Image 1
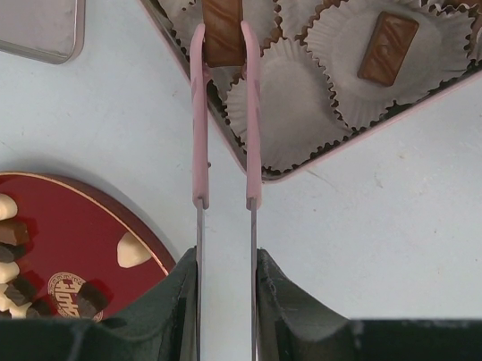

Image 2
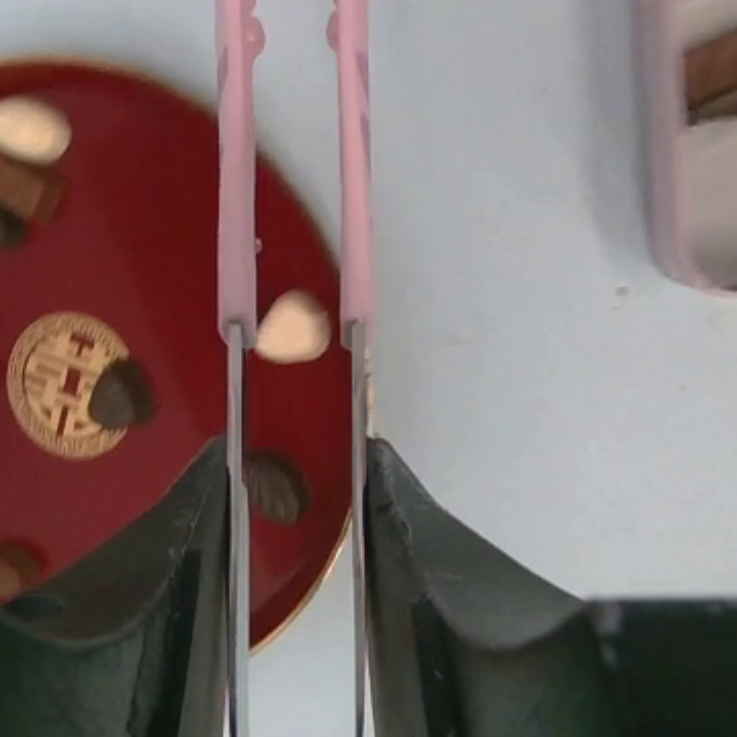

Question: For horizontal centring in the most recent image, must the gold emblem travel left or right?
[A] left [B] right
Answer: [B] right

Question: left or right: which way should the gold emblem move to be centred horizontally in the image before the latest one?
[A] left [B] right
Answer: [B] right

